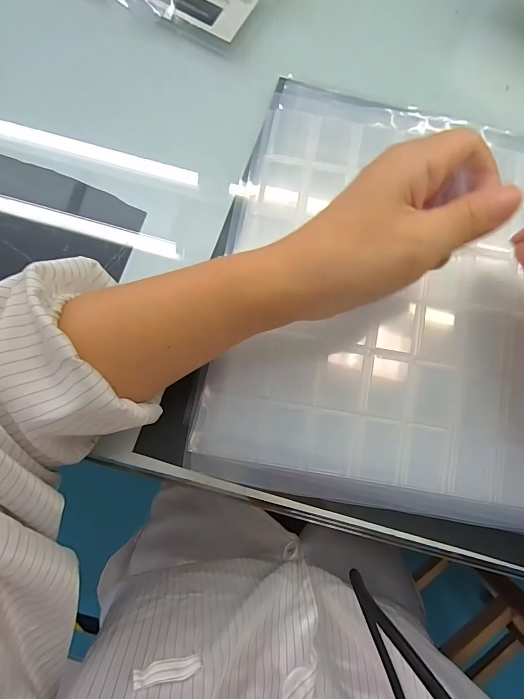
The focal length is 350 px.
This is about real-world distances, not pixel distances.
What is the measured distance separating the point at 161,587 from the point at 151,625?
0.193 feet

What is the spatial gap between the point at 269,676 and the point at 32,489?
16.6cm

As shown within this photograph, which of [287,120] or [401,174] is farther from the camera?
[287,120]

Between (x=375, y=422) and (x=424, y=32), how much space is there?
38.8 cm

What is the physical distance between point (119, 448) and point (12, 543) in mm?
80

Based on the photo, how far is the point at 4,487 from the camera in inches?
6.88

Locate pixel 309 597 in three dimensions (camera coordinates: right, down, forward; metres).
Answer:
(0.036, 0.183, 0.237)

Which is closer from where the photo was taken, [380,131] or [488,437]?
[488,437]

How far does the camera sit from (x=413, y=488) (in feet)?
0.677

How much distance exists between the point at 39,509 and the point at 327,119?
12.32 inches

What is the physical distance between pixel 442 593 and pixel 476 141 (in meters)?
1.141

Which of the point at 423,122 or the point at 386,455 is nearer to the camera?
the point at 386,455

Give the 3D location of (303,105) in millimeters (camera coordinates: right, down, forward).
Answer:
(33, -179, 274)

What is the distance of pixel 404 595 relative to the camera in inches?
15.44

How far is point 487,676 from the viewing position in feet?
2.156

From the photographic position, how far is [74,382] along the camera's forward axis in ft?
0.533

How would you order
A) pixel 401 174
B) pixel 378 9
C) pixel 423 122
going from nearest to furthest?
pixel 401 174 < pixel 423 122 < pixel 378 9

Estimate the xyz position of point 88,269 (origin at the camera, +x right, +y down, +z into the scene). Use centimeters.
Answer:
(-9.6, -4.3, 21.2)

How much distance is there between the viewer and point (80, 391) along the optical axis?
16.3 centimetres

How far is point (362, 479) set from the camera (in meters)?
0.208

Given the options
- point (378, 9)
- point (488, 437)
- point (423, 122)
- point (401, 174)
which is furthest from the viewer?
point (378, 9)

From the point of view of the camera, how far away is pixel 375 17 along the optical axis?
1.134ft

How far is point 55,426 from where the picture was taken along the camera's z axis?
0.167m
